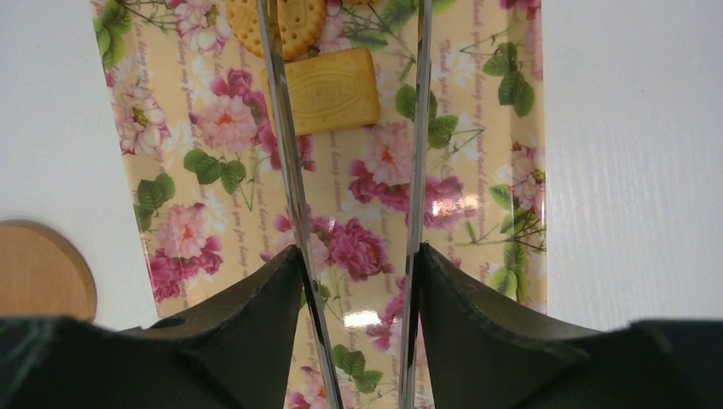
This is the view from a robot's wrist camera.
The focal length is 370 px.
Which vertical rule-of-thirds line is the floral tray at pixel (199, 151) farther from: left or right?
Right.
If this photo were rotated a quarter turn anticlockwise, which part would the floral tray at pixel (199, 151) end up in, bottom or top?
Bottom.
